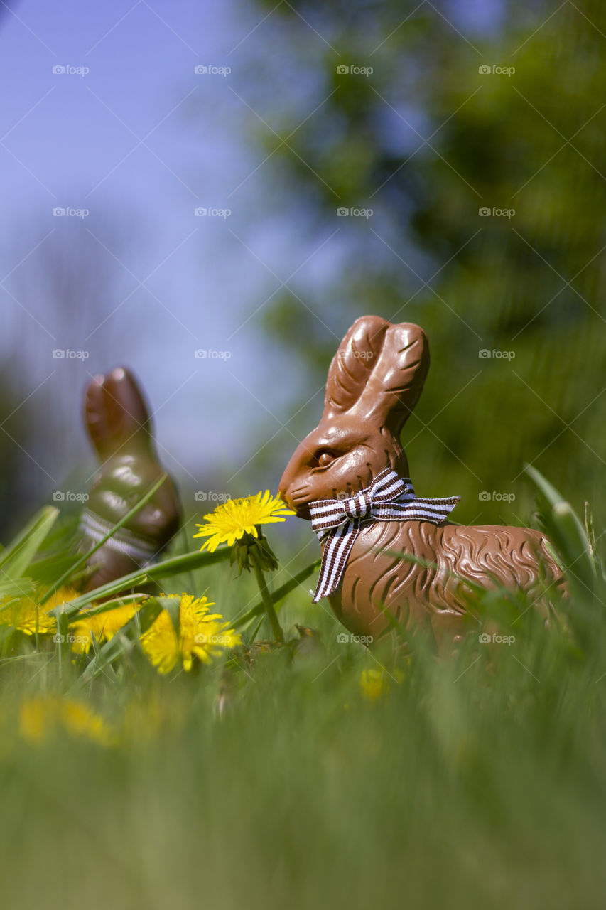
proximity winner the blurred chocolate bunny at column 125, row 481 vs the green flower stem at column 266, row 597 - the green flower stem
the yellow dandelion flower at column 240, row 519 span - 3.7 centimetres
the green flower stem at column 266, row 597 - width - 0.4 centimetres
